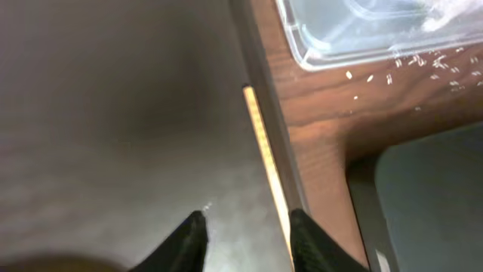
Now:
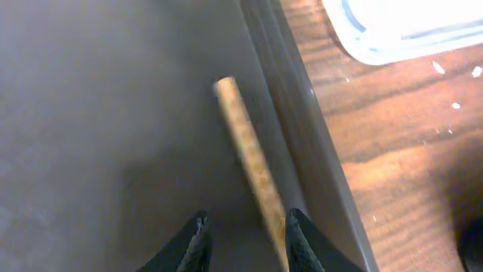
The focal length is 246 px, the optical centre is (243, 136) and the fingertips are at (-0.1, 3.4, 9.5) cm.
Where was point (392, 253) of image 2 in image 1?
[311, 175]
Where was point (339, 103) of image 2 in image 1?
[289, 93]
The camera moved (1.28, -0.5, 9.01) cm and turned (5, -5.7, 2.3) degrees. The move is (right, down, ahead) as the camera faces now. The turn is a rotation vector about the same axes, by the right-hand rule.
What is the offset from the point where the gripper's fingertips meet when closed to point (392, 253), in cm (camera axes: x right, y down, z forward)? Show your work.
In image 1: (311, 175)
Lens distortion: small
Without the rotation = (311, 175) rotated by (-5, 5.7, -2.3) degrees = (342, 196)
Disparity in y = 196 - 253 = -57 px
Pixels from centre = 196 - 136 = 60 px
Depth = (focal length * move down - pixels from centre * move ahead) / disparity = (246 * (-0.5) - 60 * 9.01) / (-57) = (-123 - 540.6) / (-57) = -663.6 / (-57) = 11.6 cm
Right of the camera = (x - centre x) * depth / focal length = (392 - 243) * 11.6 / 246 = 7.0 cm
Down from the camera = (y - centre y) * depth / focal length = (253 - 136) * 11.6 / 246 = 5.5 cm
From the fingertips = (right, down, depth) - fingertips = (7.0, 5.5, 11.6) - (-0.1, 3.4, 9.5) = (7.1, 2.1, 2.1) cm
Between the fingers? no
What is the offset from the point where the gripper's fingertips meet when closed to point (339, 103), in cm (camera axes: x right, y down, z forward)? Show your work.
In image 1: (289, 93)
Lens distortion: small
Without the rotation = (289, 93) rotated by (-5, 5.7, -2.3) degrees = (313, 112)
Disparity in x = 313 - 339 = -26 px
Pixels from centre = 313 - 243 = 70 px
Depth = (focal length * move right - pixels from centre * move ahead) / disparity = (246 * 1.28 - 70 * 9.01) / (-26) = (314.88 - 630.7) / (-26) = -315.82 / (-26) = 12.1 cm
Right of the camera = (x - centre x) * depth / focal length = (339 - 243) * 12.1 / 246 = 4.7 cm
Down from the camera = (y - centre y) * depth / focal length = (103 - 136) * 12.1 / 246 = -1.6 cm
From the fingertips = (right, down, depth) - fingertips = (4.7, -1.6, 12.1) - (-0.1, 3.4, 9.5) = (4.8, -5.0, 2.6) cm
Between the fingers? no
